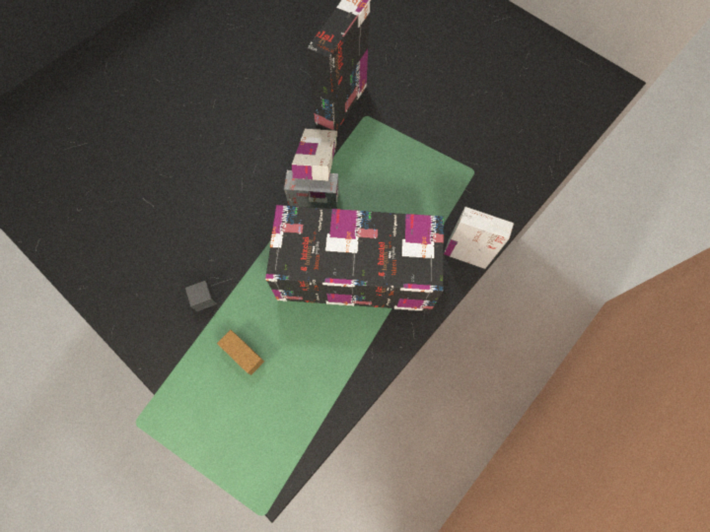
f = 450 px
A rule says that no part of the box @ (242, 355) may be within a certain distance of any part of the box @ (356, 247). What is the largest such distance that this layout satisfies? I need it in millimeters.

80 mm.

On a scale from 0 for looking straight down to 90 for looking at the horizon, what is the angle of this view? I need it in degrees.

21 deg.

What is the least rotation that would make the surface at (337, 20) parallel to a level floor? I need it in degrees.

0 deg.

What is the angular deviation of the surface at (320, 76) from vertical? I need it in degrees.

0 deg.

